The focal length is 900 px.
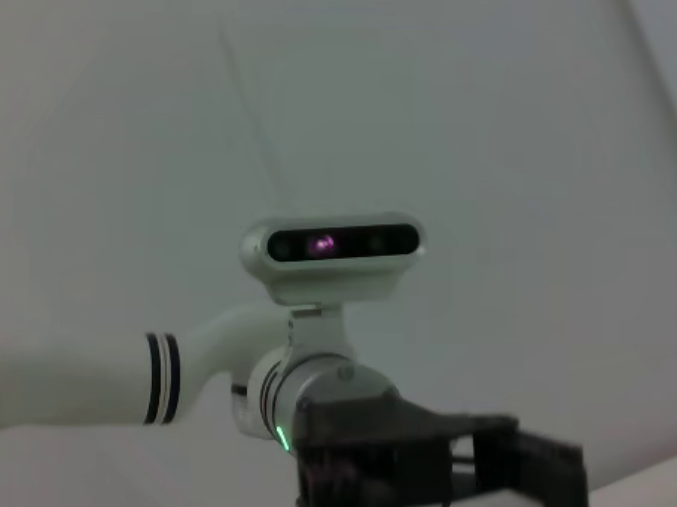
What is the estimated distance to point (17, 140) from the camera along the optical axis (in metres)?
0.80

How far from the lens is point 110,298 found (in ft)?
2.67

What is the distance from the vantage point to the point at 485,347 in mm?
894

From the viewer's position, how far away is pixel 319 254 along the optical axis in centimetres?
49.4

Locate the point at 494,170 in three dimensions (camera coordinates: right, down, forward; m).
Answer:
(0.153, -0.082, 0.892)

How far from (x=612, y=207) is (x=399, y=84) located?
0.25 metres

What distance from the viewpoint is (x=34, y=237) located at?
0.80 m

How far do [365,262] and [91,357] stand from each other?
0.17 m

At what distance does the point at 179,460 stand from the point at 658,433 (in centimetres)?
47.9

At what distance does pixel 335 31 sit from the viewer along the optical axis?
33.71 inches

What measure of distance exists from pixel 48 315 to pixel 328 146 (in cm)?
30.2

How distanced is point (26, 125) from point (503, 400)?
522 mm

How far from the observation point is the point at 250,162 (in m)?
0.84

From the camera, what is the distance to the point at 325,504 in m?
0.42

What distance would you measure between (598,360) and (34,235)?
557 millimetres

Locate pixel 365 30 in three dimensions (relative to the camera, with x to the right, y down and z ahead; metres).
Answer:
(0.026, -0.215, 0.862)

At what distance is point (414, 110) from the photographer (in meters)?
0.88

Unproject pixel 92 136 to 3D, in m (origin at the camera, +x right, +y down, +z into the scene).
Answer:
(-0.223, -0.107, 0.809)
